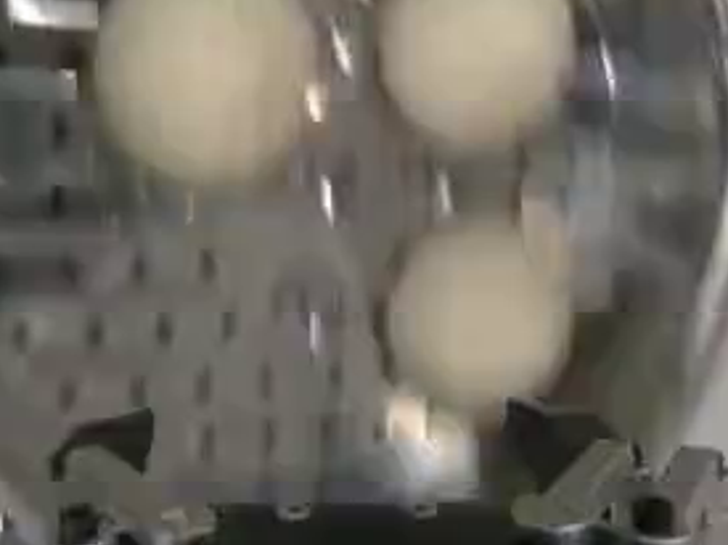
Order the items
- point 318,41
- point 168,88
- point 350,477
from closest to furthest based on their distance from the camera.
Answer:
point 168,88, point 318,41, point 350,477

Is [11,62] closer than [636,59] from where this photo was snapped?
Yes

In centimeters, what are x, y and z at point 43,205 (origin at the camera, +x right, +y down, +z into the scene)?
(-10.7, -2.3, 27.9)

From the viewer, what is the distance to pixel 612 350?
0.353 metres

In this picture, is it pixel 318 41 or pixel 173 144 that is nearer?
pixel 173 144

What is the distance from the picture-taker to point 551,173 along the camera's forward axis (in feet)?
1.225

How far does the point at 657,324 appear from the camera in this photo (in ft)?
1.124

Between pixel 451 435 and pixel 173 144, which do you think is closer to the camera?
pixel 173 144

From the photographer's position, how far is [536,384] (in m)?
0.324

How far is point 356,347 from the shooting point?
344 mm

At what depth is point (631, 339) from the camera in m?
0.349

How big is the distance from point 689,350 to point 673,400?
0.065 ft

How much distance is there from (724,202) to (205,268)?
19.2 centimetres

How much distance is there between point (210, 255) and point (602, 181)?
0.171 metres

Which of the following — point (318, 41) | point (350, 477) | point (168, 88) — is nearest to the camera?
point (168, 88)

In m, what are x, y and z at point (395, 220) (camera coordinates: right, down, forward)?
(0.011, -0.021, 0.340)

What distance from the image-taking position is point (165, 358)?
31.2cm

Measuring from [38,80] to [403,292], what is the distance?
0.152 metres

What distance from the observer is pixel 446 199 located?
1.141 feet

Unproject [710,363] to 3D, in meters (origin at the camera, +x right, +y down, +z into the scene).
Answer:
(0.125, 0.032, 0.326)

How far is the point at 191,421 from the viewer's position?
322mm

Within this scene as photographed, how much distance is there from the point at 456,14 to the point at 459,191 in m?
0.083

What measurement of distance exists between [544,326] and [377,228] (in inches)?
2.84
